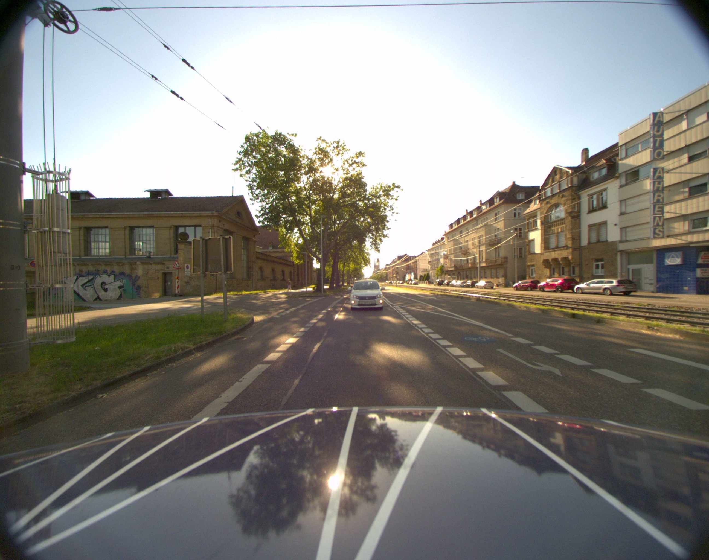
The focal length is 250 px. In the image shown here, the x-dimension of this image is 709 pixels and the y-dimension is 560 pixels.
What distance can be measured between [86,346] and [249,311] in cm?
677

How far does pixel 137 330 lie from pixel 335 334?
19.1 ft

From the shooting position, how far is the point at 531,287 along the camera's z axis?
3235 cm

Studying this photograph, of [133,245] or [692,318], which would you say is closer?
[692,318]

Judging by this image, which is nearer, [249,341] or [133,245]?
[249,341]

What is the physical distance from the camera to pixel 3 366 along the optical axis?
3655 millimetres

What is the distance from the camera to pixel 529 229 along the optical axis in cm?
3908

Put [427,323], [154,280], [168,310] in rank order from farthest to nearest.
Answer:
[154,280], [168,310], [427,323]

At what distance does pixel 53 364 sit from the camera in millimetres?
4526

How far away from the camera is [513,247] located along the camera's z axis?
4551cm

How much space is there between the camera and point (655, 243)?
22200mm

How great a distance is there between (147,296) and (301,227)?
19.4 meters

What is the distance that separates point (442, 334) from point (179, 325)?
26.9 feet

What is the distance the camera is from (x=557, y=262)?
108ft

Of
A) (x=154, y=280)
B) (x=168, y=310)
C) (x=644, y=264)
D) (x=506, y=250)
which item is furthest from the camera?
(x=506, y=250)

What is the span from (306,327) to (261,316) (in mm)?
3525

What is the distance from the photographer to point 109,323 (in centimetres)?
853

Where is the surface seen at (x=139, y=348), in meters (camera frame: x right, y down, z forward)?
(-4.84, 1.46, 5.57)

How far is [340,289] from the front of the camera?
153ft

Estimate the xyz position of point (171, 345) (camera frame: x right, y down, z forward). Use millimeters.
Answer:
(-4341, 1473, 5858)

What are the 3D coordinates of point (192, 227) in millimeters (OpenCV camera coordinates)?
(-16237, -5526, 24746)

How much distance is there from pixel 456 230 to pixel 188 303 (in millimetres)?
67177

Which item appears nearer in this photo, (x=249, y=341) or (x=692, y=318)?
(x=249, y=341)
